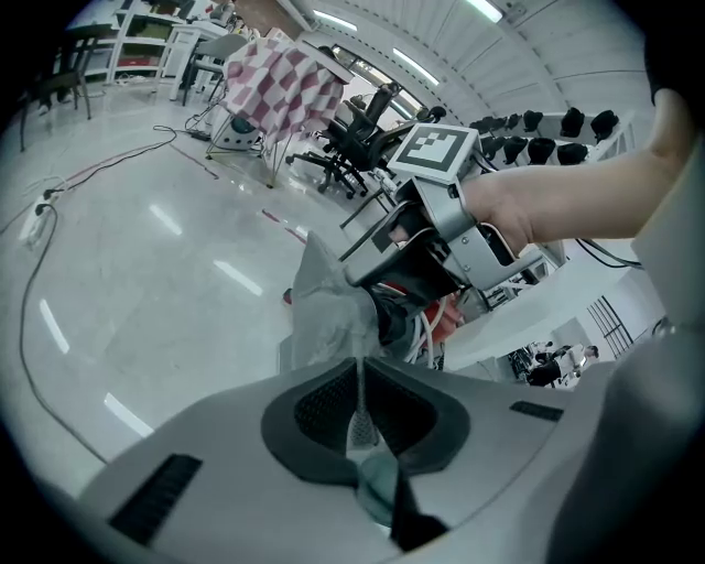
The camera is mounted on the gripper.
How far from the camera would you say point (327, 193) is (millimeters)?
1257
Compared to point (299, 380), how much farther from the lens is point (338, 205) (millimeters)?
1179
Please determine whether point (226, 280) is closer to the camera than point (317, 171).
yes
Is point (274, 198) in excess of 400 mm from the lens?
yes
